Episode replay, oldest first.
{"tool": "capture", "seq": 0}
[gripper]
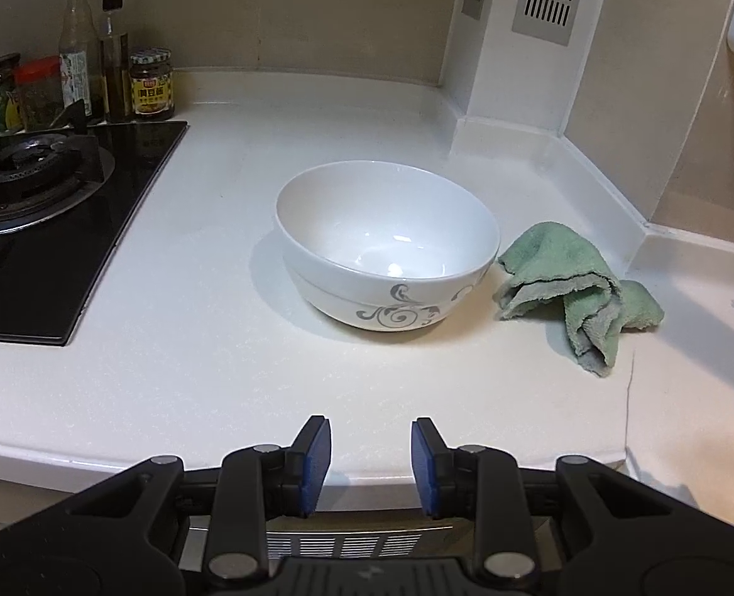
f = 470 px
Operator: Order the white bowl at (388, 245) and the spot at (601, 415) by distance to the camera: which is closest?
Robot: The spot at (601, 415)
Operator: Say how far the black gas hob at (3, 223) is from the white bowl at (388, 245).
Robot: 39.0 centimeters
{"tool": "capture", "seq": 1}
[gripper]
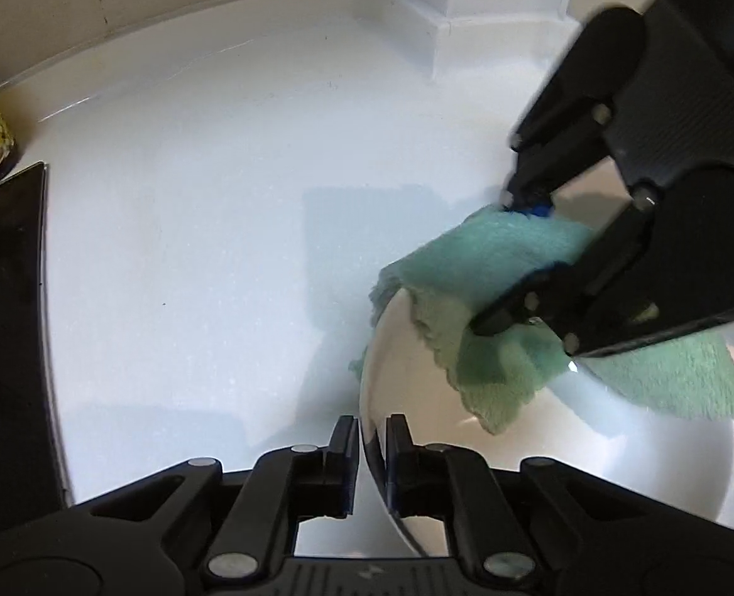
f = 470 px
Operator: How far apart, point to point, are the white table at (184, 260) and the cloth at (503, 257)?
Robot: 18.0 centimeters
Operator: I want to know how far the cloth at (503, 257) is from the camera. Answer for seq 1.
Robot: 17.6 centimeters
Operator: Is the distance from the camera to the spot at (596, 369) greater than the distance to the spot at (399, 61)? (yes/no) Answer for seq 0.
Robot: No
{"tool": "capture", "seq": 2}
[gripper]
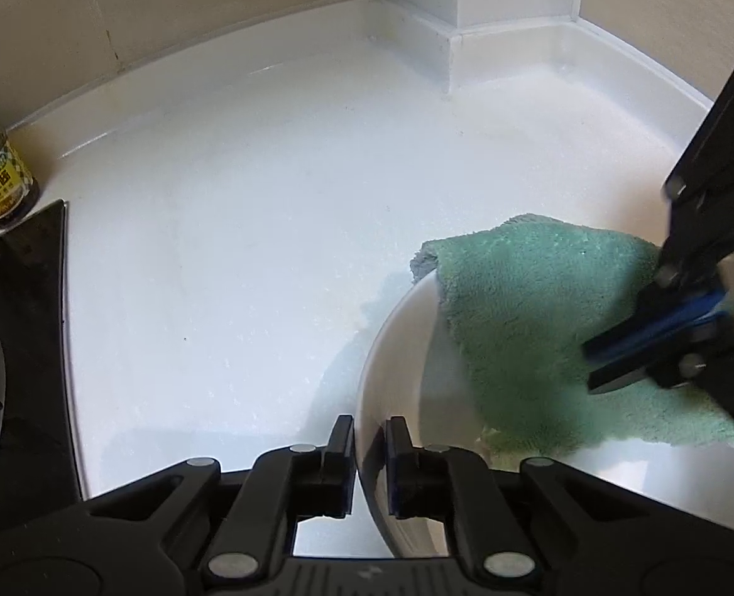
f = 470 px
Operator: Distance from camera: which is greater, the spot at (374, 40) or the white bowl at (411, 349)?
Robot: The spot at (374, 40)
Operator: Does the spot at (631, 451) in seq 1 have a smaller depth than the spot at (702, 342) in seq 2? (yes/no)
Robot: No
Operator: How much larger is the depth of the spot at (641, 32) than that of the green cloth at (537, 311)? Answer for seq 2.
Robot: 13.5 centimeters
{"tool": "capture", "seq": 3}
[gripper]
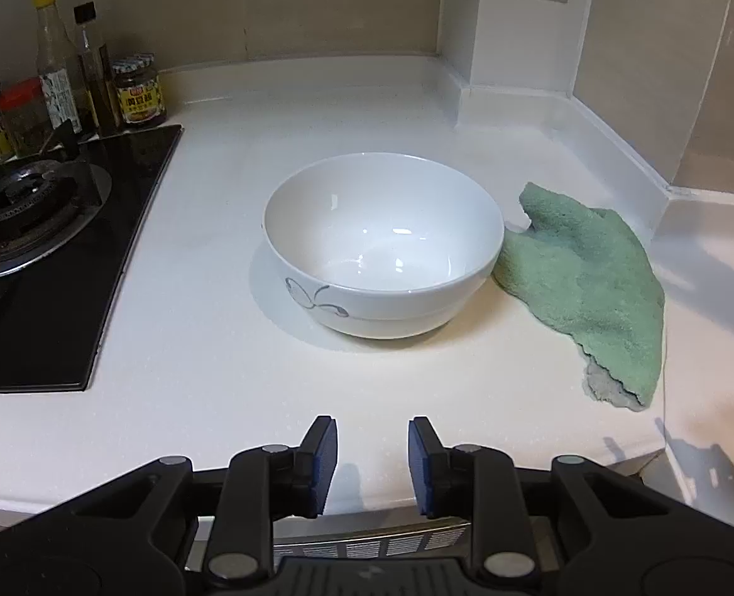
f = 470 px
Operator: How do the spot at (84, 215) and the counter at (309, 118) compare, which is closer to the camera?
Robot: The spot at (84, 215)
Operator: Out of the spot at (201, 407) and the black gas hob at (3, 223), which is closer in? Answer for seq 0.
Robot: The spot at (201, 407)
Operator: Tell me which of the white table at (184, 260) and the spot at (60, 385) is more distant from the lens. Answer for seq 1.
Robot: The white table at (184, 260)
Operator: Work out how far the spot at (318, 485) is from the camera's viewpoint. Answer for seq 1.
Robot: 10.0 centimeters
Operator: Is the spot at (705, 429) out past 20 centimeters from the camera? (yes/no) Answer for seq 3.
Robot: Yes
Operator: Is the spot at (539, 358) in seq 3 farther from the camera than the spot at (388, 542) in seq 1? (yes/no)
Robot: Yes
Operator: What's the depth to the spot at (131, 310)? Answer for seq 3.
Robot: 32.7 centimeters
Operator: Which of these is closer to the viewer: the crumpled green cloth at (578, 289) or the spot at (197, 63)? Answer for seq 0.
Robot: The crumpled green cloth at (578, 289)
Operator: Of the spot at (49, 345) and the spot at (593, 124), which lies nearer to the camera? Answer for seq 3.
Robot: The spot at (49, 345)
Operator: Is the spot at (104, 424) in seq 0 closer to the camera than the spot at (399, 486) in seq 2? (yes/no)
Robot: No
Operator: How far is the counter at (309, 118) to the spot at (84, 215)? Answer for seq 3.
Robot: 30.4 centimeters
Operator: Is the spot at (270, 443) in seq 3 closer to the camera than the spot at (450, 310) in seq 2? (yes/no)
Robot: No
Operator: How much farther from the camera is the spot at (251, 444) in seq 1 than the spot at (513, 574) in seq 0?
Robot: 14.8 centimeters
